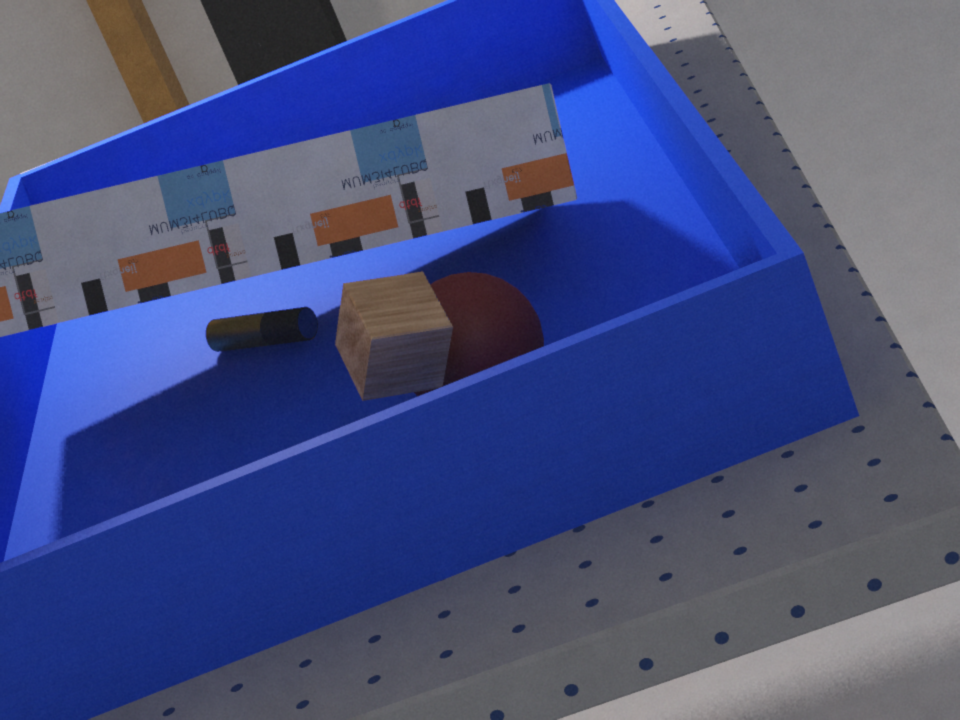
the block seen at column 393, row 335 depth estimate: 874 millimetres
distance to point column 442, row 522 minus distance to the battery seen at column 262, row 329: -293 millimetres
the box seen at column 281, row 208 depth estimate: 969 millimetres
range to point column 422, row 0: 4132 millimetres
